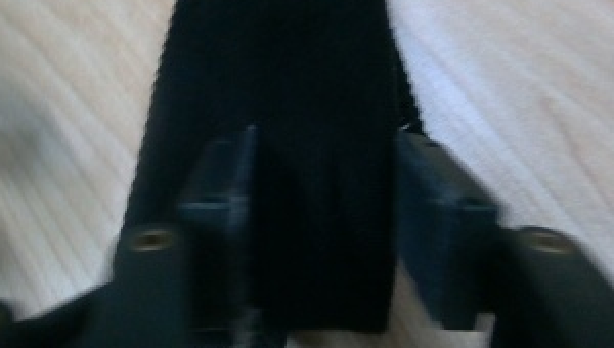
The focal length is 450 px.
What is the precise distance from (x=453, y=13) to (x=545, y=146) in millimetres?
48

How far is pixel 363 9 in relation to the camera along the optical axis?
0.375 feet

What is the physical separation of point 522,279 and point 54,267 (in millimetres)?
123

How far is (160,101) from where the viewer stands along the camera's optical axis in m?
0.106

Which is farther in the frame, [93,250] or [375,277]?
[93,250]

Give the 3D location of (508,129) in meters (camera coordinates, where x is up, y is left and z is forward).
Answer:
(0.012, -0.056, 0.127)

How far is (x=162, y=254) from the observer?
6.3 centimetres

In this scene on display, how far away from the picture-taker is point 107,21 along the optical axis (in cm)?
15.0

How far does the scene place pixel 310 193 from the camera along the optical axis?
3.76 inches

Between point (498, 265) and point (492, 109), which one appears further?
point (492, 109)

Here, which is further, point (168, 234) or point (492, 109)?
point (492, 109)

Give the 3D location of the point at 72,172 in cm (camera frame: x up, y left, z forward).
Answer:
(0.0, 7.4, 13.5)

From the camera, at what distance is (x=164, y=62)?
11.1 centimetres

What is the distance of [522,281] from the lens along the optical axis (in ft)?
0.214

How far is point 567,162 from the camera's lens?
0.124m

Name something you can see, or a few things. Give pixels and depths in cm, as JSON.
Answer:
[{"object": "sock", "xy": [295, 58], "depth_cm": 10.7}]

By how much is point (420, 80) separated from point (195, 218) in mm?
90

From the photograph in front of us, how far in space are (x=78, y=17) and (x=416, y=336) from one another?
15.0cm
